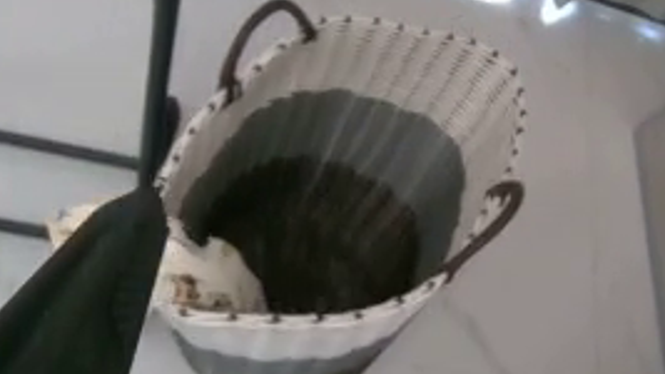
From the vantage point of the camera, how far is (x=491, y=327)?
4.392 feet

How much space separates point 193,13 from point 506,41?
633mm

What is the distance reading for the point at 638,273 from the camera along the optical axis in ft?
4.867

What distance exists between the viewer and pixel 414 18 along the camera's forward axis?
1621 mm

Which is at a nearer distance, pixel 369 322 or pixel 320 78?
pixel 369 322

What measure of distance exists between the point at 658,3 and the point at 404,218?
0.942 metres

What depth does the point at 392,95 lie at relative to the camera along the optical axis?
3.572ft

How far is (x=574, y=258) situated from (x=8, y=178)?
96.0 cm

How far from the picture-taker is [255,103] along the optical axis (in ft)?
3.212

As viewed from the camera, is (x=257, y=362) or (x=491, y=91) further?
(x=491, y=91)

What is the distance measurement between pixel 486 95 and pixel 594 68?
2.476ft

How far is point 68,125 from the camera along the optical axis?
1309mm

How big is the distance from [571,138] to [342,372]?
0.807m

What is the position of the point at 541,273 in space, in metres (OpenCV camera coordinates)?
(0.375, 0.155, 1.418)

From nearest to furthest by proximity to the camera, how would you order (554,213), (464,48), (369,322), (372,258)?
1. (369,322)
2. (464,48)
3. (372,258)
4. (554,213)

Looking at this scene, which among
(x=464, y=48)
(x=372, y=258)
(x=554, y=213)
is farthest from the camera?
(x=554, y=213)

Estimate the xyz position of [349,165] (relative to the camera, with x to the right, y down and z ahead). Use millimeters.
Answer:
(27, -31, 1214)

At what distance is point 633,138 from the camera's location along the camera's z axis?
1645 millimetres

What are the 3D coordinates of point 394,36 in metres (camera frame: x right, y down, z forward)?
(0.076, -0.182, 0.983)

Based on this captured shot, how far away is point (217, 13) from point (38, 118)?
376 mm

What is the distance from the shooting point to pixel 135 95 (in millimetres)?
1360

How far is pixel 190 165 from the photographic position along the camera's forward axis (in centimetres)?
88.3
